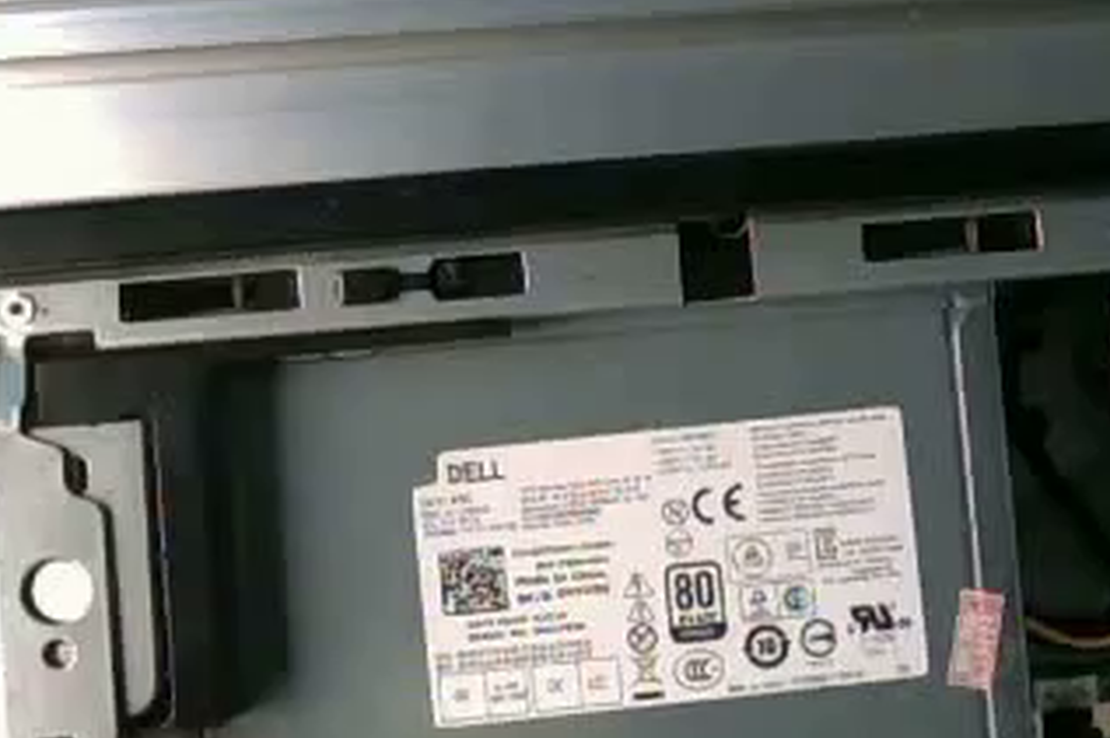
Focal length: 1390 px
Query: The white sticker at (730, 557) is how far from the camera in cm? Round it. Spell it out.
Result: twenty-two centimetres
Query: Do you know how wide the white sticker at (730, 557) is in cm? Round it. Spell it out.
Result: four centimetres
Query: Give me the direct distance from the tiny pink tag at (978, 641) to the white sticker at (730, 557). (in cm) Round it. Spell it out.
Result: four centimetres
